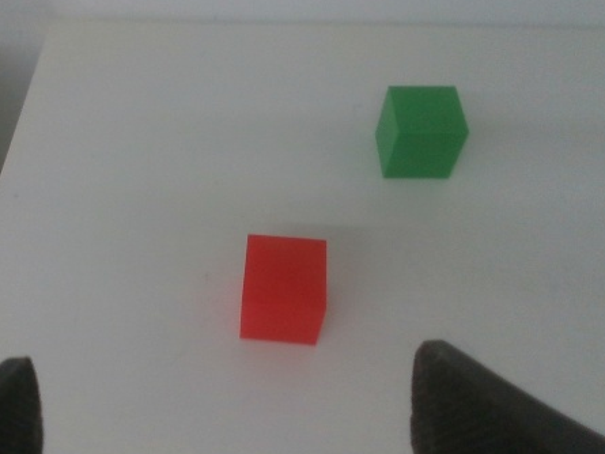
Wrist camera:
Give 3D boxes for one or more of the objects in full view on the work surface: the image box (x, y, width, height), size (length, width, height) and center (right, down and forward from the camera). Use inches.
- red cube: [241, 234, 85, 111], [1.9, 1.9, 2.0], [-0.5, 1.7, 15.1] in
- green cube: [375, 86, 93, 92], [2.1, 1.8, 2.0], [3.2, -2.6, 18.5] in

